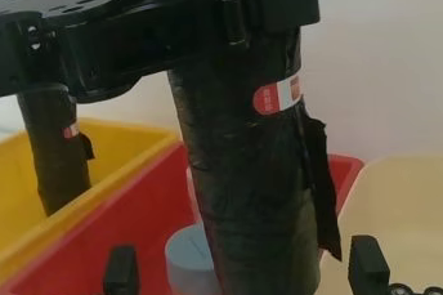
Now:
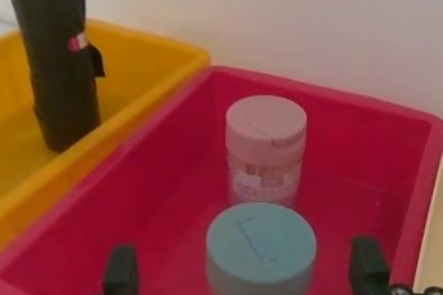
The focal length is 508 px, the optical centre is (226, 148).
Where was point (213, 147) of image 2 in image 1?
[186, 208]
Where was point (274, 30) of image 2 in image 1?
hidden
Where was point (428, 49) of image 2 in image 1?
[351, 111]
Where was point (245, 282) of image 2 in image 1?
[191, 273]
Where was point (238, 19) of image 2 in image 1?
hidden
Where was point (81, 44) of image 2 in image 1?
[74, 132]
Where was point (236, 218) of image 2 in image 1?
[187, 234]
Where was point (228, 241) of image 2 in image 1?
[180, 248]
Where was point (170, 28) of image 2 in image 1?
[149, 120]
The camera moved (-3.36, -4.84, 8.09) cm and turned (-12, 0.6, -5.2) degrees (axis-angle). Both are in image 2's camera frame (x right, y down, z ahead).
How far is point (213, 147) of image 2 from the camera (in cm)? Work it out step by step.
In image 1: (186, 208)
Lens distortion: small
Without the rotation = (186, 208) rotated by (12, -0.6, 5.2) degrees = (180, 97)
Parallax in y = 97 - 147 = -50 px
Pixels from centre = 97 - 148 = -51 px
Depth = (focal length × move down - pixels from centre × move ahead) / parallax = (508 × (-4.84) - (-51) × 8.09) / (-50) = (-2458.72 - (-412.59)) / (-50) = -2046.13 / (-50) = 40.9 cm
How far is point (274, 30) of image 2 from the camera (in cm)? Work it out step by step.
In image 1: hidden, so can't triangulate
Estimated depth ≈ 44.3 cm
